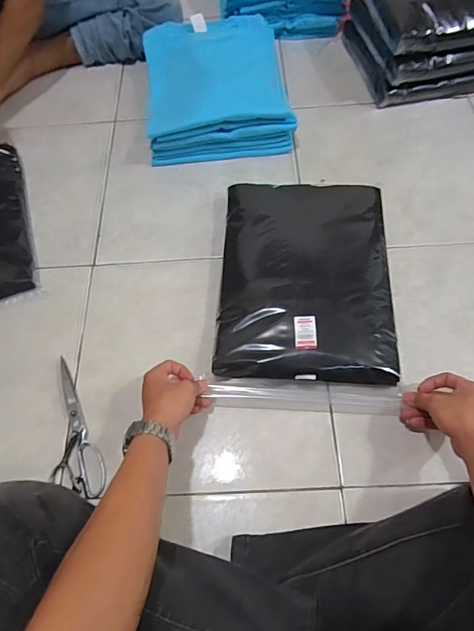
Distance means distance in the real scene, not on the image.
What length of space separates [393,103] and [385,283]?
46.0 centimetres

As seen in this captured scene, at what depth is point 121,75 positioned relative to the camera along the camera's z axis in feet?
3.255

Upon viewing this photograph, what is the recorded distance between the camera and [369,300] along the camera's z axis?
652 millimetres

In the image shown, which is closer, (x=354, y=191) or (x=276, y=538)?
(x=276, y=538)

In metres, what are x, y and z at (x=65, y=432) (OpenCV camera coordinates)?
(-0.259, 0.177, 0.631)

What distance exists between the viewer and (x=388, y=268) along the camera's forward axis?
71.8 cm

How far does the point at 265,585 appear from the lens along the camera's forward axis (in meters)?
0.458

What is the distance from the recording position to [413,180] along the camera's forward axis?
0.806 m

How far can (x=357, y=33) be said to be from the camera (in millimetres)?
936

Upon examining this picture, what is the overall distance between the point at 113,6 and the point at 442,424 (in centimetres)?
104.9

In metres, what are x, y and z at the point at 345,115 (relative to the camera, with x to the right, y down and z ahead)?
(0.233, -0.429, 0.898)

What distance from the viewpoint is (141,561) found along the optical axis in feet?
1.195

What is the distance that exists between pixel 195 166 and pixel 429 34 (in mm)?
506

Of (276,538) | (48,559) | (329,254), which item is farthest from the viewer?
(329,254)

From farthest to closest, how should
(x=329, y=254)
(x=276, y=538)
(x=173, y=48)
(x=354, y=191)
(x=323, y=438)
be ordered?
(x=173, y=48), (x=354, y=191), (x=329, y=254), (x=323, y=438), (x=276, y=538)

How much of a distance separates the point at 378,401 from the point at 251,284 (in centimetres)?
26.2

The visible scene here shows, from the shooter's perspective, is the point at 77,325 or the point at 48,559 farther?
the point at 77,325

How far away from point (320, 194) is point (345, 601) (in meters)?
0.596

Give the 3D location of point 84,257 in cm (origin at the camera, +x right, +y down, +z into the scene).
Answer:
(-28.0, -10.7, 76.7)

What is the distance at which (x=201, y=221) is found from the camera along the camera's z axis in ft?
2.600

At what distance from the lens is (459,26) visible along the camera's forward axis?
2.670 feet

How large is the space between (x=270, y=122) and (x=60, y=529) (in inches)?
29.42

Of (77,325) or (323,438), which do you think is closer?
(323,438)
